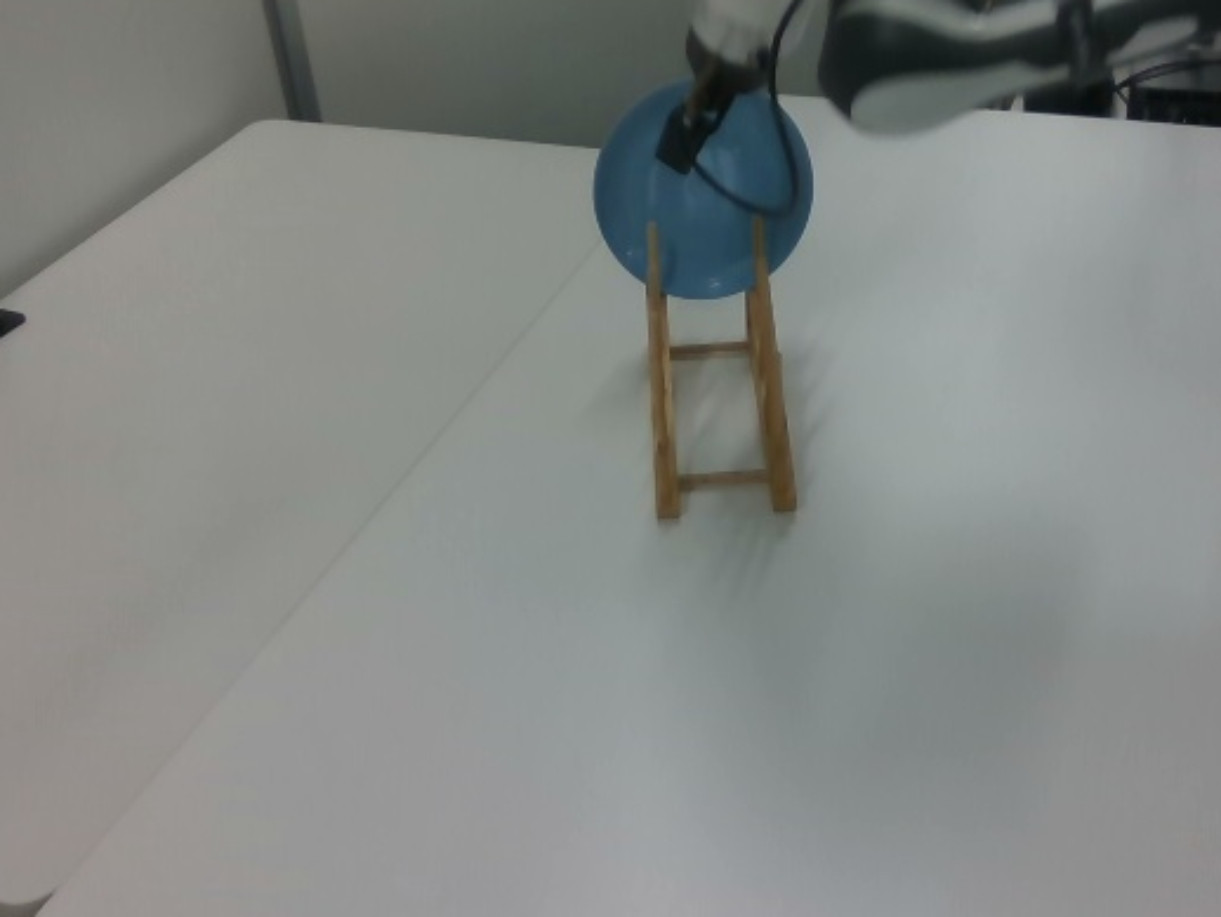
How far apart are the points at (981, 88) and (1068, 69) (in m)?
0.053
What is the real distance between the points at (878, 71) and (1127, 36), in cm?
14.8
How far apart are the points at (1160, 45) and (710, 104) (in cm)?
34.6
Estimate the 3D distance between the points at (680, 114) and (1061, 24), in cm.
32.1
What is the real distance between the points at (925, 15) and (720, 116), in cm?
26.3
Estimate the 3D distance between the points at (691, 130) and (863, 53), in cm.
22.3
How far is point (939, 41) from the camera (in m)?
0.880
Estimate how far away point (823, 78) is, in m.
0.928
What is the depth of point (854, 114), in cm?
92.4
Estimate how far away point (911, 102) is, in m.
0.901
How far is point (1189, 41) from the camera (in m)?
0.872
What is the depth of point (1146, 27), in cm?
85.2
